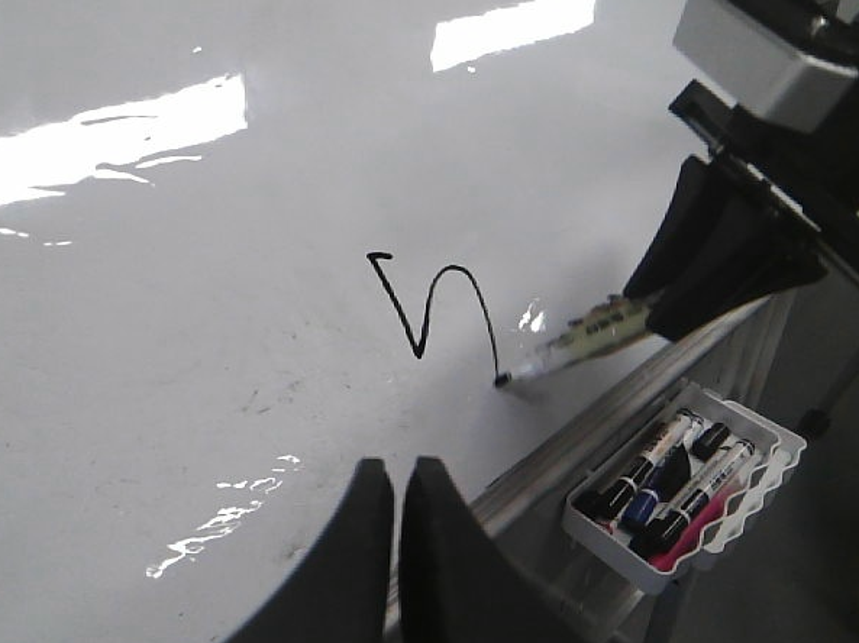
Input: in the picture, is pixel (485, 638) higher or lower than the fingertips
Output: lower
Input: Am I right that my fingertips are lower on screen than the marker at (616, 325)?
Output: yes
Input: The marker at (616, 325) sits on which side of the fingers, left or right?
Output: right
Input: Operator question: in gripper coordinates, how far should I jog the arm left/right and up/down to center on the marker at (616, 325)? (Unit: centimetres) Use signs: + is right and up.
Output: 10.5, -5.3
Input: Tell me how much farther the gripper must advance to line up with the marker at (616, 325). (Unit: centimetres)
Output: 21.2
